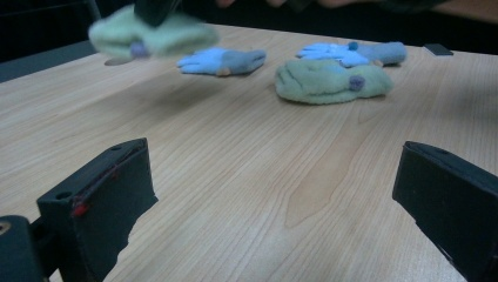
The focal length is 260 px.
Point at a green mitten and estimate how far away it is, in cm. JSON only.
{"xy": [125, 38], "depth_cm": 22.3}
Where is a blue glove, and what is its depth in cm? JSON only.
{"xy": [219, 61], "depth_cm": 35.1}
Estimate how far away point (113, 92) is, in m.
0.32
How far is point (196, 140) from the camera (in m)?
0.22
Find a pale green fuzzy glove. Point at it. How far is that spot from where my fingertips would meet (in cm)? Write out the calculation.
Where the fingertips would meet: at (270, 158), depth ≈ 11.4 cm
Pale green fuzzy glove: at (314, 81), depth ≈ 24.9 cm
Ahead = object depth - fingertip depth = 24.9 - 11.4 = 13.5 cm
Right of the fingertips ≈ 5.4 cm
Down from the fingertips ≈ -6.6 cm
Total distance = √(ahead² + right² + down²) = √(13.5² + 5.4² + (-6.6)²) = 16.0 cm
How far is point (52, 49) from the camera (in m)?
1.40
